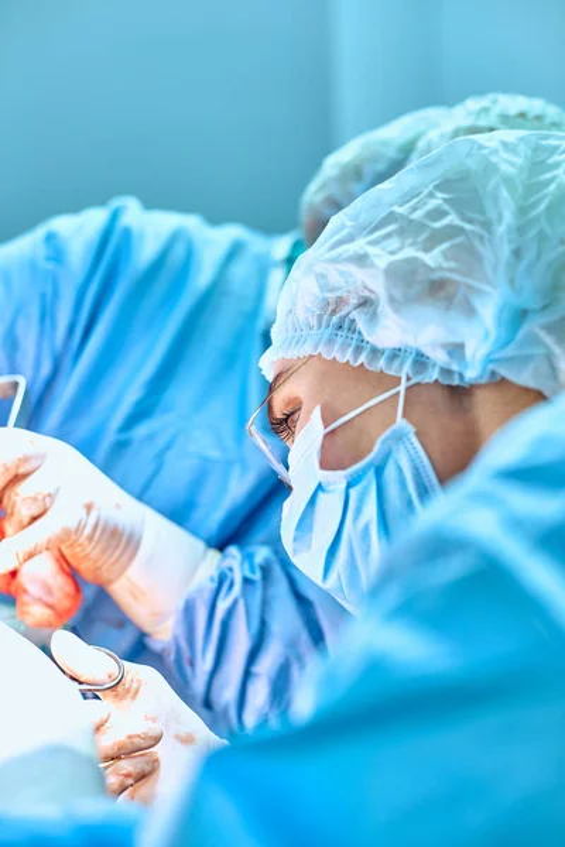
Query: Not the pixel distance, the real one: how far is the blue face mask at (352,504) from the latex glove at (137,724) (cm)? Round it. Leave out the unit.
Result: 18
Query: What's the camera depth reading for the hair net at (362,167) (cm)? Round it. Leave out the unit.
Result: 127
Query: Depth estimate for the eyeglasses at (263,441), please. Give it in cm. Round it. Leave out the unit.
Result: 104
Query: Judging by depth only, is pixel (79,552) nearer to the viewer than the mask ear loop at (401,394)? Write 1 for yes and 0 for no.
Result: 0
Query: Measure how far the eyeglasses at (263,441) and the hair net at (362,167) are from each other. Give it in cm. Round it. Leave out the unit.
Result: 33
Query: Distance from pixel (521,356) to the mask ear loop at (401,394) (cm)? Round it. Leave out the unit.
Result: 7
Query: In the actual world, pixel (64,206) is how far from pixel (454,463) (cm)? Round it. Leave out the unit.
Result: 84
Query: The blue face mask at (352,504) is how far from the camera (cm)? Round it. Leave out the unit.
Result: 89
